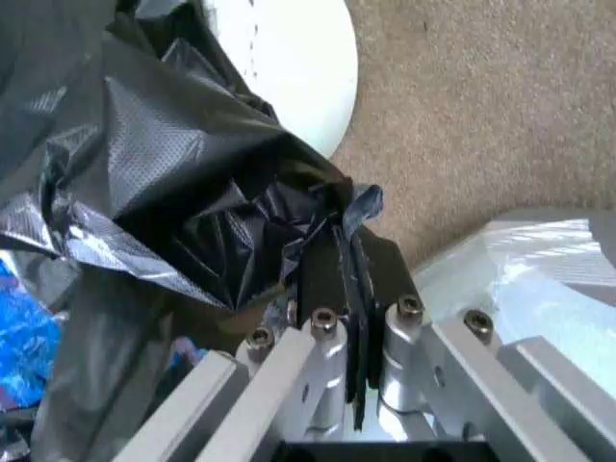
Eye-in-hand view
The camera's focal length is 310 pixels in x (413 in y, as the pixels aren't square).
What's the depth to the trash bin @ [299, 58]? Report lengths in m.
Approximately 0.379 m
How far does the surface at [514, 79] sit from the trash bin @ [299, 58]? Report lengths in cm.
Approximately 23.2 cm
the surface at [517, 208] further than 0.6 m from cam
No
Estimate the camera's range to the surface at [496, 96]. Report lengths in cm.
Approximately 32.1 cm
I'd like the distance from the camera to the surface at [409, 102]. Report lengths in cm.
Approximately 36.3 cm
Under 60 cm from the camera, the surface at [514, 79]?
Yes
